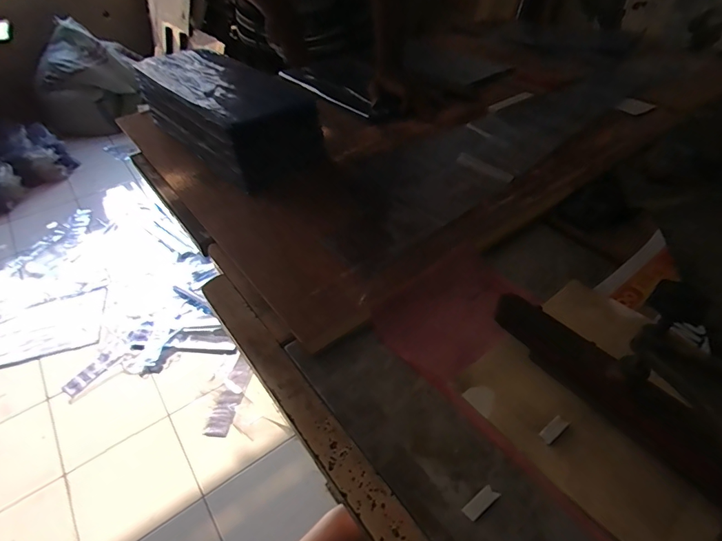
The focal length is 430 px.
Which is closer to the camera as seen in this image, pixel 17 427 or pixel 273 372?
pixel 273 372

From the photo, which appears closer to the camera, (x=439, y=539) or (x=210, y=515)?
(x=439, y=539)

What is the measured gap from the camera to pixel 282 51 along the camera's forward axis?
1.057m

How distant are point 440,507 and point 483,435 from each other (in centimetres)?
7.7

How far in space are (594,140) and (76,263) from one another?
88.15 inches

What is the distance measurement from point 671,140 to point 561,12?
1.276m

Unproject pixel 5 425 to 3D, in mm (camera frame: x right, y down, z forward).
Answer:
(-1156, 507, 1440)

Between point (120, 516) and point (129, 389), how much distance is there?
1.372ft

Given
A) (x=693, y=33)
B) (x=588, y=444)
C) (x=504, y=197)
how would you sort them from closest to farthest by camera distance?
(x=588, y=444), (x=504, y=197), (x=693, y=33)

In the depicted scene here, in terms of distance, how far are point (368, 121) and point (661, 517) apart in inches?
29.45

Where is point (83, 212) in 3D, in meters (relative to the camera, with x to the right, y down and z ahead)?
(-1.472, -0.308, 2.332)

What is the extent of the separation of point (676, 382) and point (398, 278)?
0.296 m

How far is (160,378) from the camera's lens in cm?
154.6

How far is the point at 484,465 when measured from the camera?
371 millimetres

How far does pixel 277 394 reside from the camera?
0.440 m

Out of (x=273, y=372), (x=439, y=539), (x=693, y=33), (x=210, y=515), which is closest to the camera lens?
(x=439, y=539)

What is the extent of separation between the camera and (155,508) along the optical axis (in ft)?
4.060

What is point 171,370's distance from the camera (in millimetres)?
1563

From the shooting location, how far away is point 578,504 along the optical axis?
1.133 feet

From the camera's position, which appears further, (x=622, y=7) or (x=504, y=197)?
(x=622, y=7)

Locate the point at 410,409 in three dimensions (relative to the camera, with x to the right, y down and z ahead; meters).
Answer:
(0.049, 0.136, 0.414)

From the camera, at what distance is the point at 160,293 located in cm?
178.7

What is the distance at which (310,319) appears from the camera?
0.493 m
